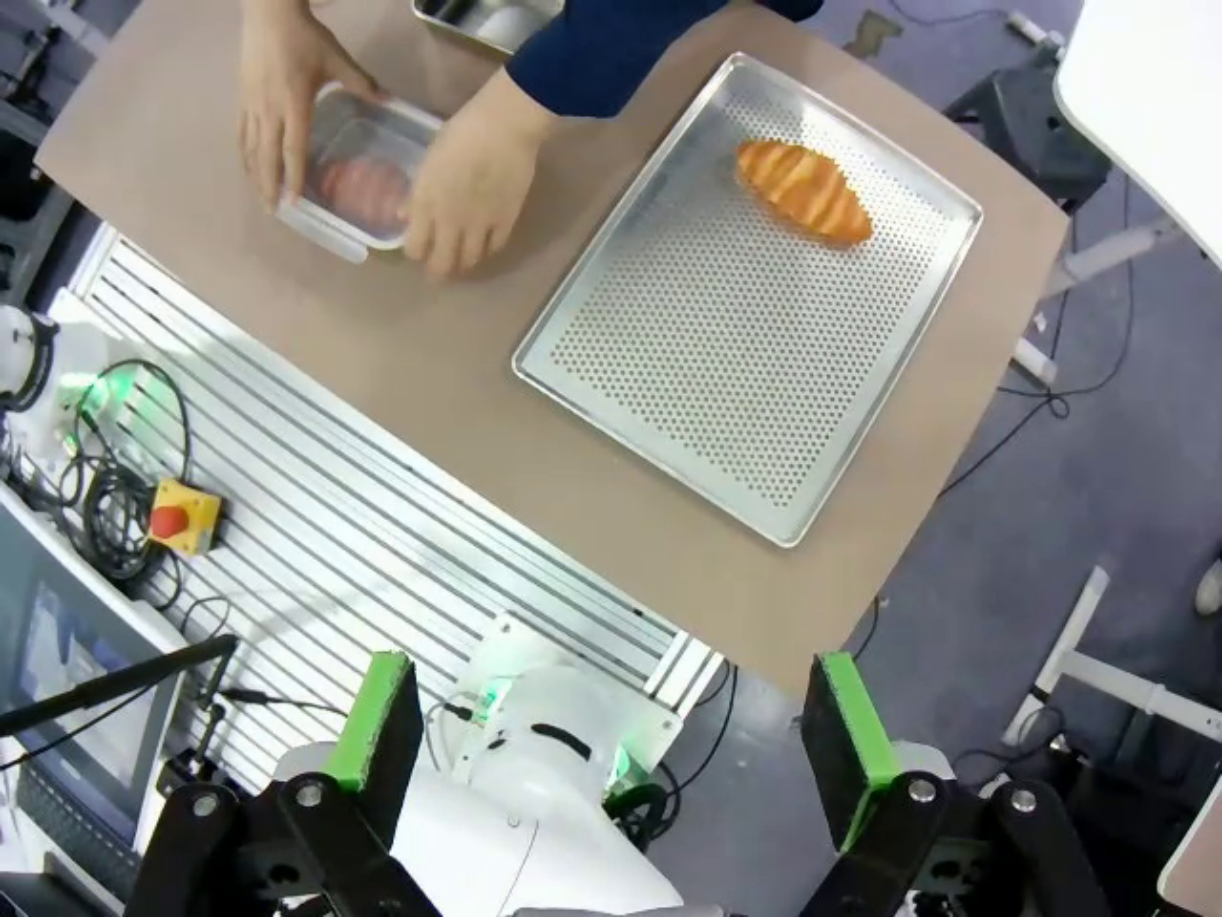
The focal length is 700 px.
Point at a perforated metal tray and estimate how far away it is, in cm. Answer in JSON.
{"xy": [736, 348], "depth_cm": 62.1}
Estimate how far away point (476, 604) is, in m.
0.76
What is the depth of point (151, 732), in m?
0.71
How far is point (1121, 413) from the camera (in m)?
1.46
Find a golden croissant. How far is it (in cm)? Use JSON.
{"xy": [804, 186], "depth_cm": 57.6}
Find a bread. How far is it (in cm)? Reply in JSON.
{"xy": [363, 190], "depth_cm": 58.8}
